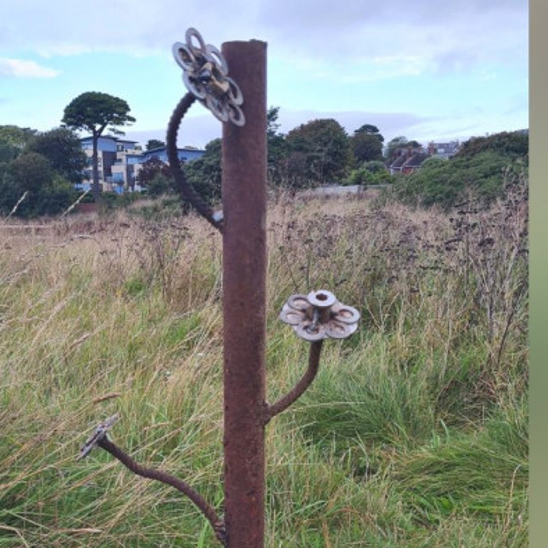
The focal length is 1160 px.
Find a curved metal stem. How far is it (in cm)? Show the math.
Position in the image: (178, 167)
Opposite edges: (174, 107), (217, 230)
Size in pixels = √((217 - 174)² + (230 - 107)²) = 130 px
Real size ≈ 29.3 cm
Depth = focal length × real size / size in pixels = 1160 × 29.3 / 130 = 261.4 cm
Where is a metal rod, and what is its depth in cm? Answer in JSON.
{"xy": [245, 374], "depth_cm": 258.8}
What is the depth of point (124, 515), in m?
3.757
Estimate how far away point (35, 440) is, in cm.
386.0
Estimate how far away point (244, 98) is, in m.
2.513
